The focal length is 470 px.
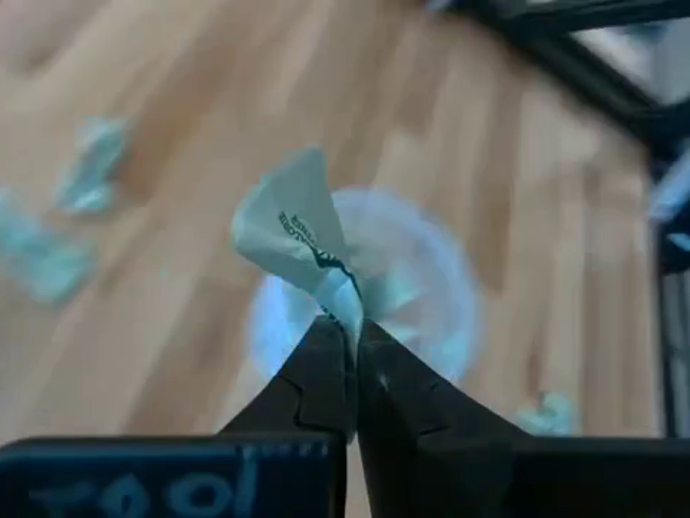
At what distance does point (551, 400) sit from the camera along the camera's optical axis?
0.35 m

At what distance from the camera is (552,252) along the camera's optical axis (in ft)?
1.39

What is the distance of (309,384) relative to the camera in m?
0.07

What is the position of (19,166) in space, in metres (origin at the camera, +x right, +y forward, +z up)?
(-0.176, 0.236, 0.050)

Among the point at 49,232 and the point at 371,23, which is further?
the point at 371,23

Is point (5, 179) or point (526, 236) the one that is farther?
point (526, 236)

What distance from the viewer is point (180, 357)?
24.2 centimetres

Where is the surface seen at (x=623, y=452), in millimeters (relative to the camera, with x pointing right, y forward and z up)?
(21, 36, -15)

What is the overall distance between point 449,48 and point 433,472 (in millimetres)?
479

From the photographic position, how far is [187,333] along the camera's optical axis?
248mm

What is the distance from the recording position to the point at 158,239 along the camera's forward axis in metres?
0.26

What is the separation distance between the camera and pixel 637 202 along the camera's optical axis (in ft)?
1.72

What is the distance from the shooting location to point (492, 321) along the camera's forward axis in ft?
1.17

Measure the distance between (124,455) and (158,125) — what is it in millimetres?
288

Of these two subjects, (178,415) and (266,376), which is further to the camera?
(266,376)

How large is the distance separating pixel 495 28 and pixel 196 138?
1.252 ft

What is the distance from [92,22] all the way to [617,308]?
47.6 centimetres

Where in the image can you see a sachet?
(298, 229)
